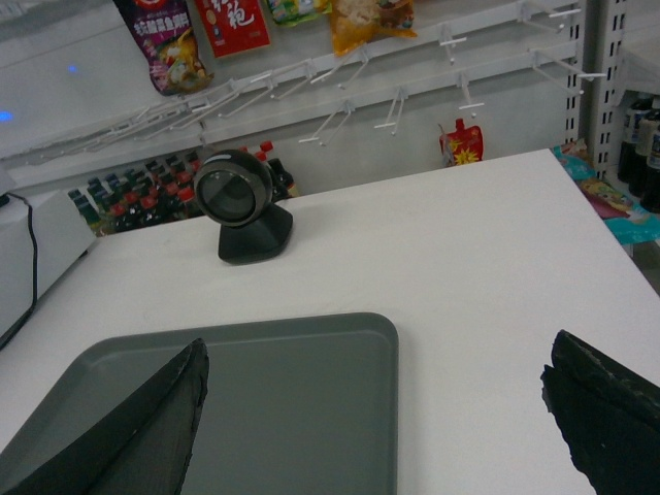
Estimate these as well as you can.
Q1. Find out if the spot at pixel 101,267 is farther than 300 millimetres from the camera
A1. Yes

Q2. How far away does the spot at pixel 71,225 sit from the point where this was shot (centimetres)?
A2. I'd say 67.0 centimetres.

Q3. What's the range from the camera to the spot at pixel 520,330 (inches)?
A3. Somewhere near 13.4 inches.

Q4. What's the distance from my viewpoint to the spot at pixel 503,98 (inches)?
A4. Maybe 36.7 inches.

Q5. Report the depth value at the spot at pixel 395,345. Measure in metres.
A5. It's roughly 0.336 metres from the lens.

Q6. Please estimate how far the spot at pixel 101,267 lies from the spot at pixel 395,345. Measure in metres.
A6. The distance is about 0.522 metres.

